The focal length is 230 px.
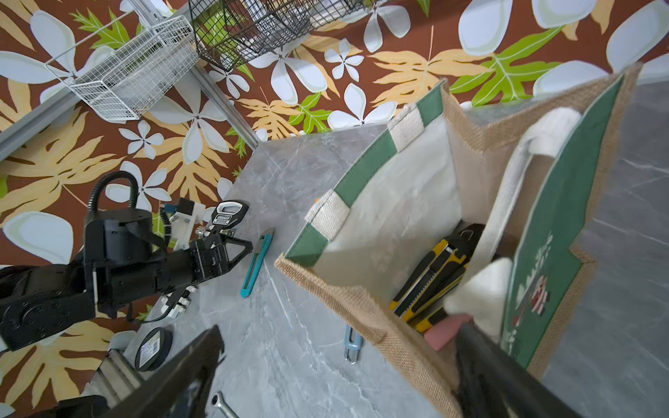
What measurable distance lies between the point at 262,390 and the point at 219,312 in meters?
0.202

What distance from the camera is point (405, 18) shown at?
0.461m

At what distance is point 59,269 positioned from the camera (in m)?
0.300

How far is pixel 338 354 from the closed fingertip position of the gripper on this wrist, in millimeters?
313

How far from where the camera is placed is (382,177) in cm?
26.2

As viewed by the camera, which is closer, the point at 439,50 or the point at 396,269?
the point at 396,269

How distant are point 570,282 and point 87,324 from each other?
0.957 meters

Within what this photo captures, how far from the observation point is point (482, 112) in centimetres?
49.8

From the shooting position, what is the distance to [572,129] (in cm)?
14.6

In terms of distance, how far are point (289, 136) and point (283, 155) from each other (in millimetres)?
130

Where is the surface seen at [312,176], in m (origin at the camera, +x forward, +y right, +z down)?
(0.642, -0.056, -0.081)

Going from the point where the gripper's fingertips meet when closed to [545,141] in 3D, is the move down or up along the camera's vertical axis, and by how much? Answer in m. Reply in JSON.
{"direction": "up", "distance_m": 0.092}

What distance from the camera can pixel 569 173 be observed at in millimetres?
171

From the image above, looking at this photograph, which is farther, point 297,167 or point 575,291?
point 297,167

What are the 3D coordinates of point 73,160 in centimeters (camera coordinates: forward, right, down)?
(54.0, -60.0, -10.5)

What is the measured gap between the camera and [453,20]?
0.435 meters

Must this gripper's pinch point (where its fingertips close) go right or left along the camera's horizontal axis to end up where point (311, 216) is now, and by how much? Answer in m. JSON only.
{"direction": "left", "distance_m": 0.021}

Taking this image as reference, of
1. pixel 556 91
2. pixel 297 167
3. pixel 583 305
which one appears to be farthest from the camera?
pixel 297 167

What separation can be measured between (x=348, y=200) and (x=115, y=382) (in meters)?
0.719

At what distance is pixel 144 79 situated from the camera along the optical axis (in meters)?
0.512

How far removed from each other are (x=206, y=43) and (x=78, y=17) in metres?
0.259

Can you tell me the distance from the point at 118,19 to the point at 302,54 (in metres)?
0.467

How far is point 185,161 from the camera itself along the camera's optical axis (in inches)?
29.38

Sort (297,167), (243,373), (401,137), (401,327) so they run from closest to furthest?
(401,327)
(401,137)
(243,373)
(297,167)

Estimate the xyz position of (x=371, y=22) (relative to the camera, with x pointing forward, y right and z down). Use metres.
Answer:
(0.486, 0.080, -0.360)

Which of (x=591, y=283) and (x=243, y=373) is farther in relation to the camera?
(x=243, y=373)

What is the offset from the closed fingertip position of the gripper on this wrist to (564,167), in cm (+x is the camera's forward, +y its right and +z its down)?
(5.9, 15.2, -7.6)
